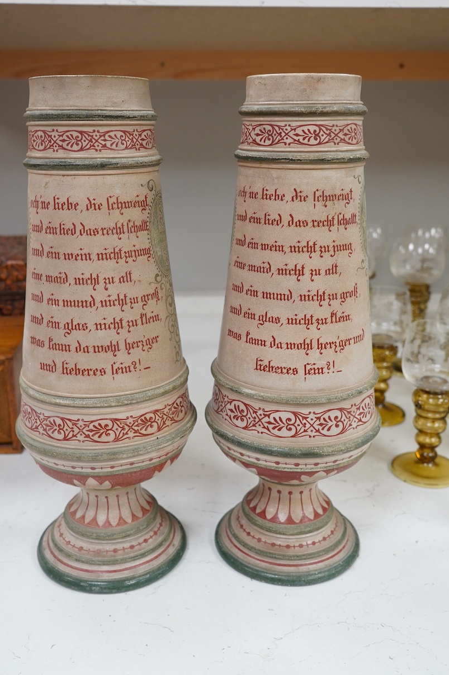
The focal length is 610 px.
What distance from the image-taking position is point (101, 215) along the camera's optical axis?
19.2 inches

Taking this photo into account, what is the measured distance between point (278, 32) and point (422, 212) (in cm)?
55

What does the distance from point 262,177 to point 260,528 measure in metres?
0.35

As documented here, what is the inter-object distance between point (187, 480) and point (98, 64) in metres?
0.83

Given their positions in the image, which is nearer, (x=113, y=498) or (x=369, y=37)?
(x=113, y=498)

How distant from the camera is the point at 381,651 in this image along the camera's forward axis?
526 mm

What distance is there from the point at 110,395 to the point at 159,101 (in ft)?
2.87

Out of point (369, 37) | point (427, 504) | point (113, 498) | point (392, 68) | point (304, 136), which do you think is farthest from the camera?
point (392, 68)

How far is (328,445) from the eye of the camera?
0.54 m

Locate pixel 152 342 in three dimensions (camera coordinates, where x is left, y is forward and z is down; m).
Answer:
(0.06, 0.54, 0.00)

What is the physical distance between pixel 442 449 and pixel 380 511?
0.19 m

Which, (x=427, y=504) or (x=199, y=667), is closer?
(x=199, y=667)

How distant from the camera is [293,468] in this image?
548 mm

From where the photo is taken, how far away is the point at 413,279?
1164 mm

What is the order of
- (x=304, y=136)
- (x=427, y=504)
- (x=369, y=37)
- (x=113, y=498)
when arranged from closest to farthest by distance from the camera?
(x=304, y=136) < (x=113, y=498) < (x=427, y=504) < (x=369, y=37)

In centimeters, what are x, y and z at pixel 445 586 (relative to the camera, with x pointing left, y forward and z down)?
(-22, 61, 25)

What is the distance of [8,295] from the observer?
0.98 metres

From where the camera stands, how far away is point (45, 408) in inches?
21.0

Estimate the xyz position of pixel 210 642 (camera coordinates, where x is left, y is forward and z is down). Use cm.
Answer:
(1, 53, 27)

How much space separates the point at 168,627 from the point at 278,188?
396 mm

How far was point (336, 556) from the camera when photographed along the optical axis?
0.62 meters

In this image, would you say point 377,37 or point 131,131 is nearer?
point 131,131

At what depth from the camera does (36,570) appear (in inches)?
24.2
